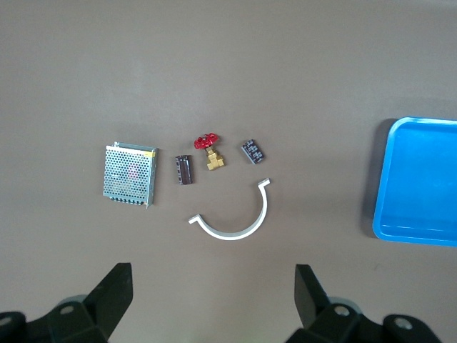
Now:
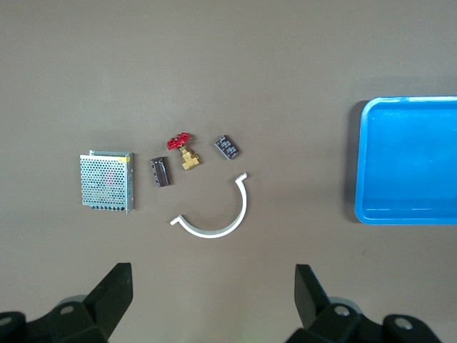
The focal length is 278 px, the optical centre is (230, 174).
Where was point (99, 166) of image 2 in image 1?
[124, 159]
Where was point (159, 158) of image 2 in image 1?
[184, 156]
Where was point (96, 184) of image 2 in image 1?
[118, 176]
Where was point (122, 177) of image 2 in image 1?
[146, 172]
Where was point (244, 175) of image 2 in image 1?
[267, 181]
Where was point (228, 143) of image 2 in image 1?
[255, 147]
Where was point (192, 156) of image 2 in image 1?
[217, 157]
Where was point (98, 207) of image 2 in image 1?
[118, 199]
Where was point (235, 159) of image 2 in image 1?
[260, 164]
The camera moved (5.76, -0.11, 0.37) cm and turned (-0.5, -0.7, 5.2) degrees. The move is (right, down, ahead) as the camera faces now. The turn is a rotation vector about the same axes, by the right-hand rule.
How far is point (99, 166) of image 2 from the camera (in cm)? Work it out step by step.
Match in image 1: (124, 159)
Lens distortion: small
With the camera's turn undone = (124, 159) rotated by (0.5, 0.7, -5.2) degrees = (127, 166)
Disparity in x = 127 − 99 = 28 px
Pixels from centre = 127 − 230 = -103 px
Depth = (focal length × move right − pixels from centre × move ahead) / disparity = (278 × 5.76 − (-103) × 0.37) / 28 = (1601.28 − (-38.11)) / 28 = 1639.39 / 28 = 58.5 cm
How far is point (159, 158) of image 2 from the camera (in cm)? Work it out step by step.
Match in image 1: (184, 156)
Lens distortion: small
With the camera's turn undone = (184, 156) rotated by (0.5, 0.7, -5.2) degrees = (186, 158)
Disparity in x = 186 − 159 = 27 px
Pixels from centre = 186 − 230 = -44 px
Depth = (focal length × move right − pixels from centre × move ahead) / disparity = (278 × 5.76 − (-44) × 0.37) / 27 = (1601.28 − (-16.28)) / 27 = 1617.56 / 27 = 59.9 cm
